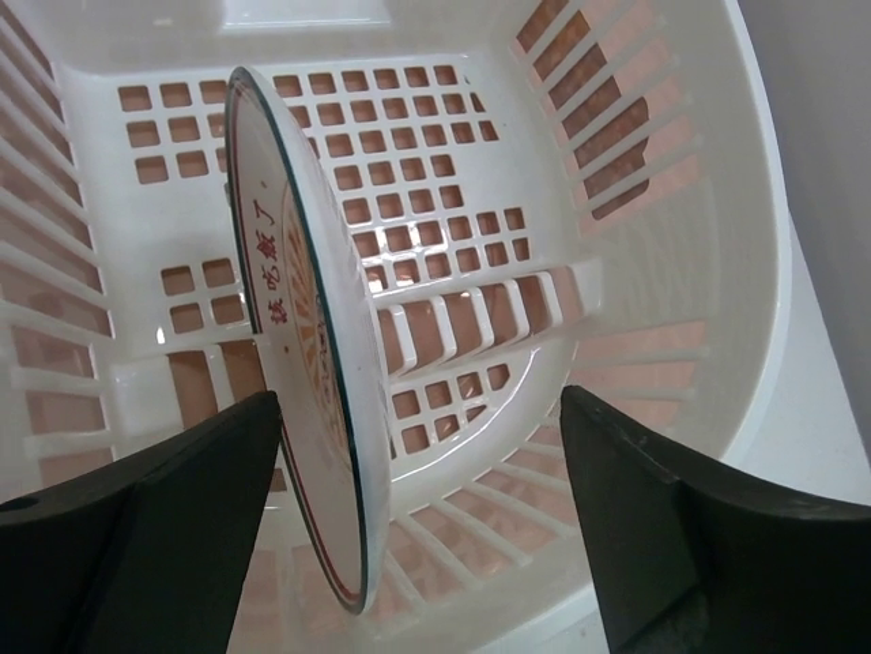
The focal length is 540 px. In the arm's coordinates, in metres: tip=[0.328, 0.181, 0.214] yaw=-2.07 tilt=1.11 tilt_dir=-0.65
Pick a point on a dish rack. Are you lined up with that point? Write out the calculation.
Dish rack: at (551, 169)
Spot straight below the gripper: (342, 424)
Offset right in the picture ≈ 0.135 m
Offset up in the picture ≈ 0.172 m
Picture right, in the arm's axes = (cos(yaw), sin(yaw)) = (cos(-2.07), sin(-2.07)) = (-0.479, -0.878)
Picture up, in the arm's axes = (-sin(yaw), cos(yaw)) = (0.878, -0.479)
Move = offset right * picture right + offset up * picture up = 0.135 * (-0.479, -0.878) + 0.172 * (0.878, -0.479) = (0.086, -0.201) m
Goal = tip + move = (0.328, 0.181) + (0.086, -0.201) = (0.414, -0.020) m
Distance to move = sqrt(0.086^2 + (-0.201)^2) = 0.219 m
Lined up (within 0.02 m)? 0.219 >= 0.02, so no
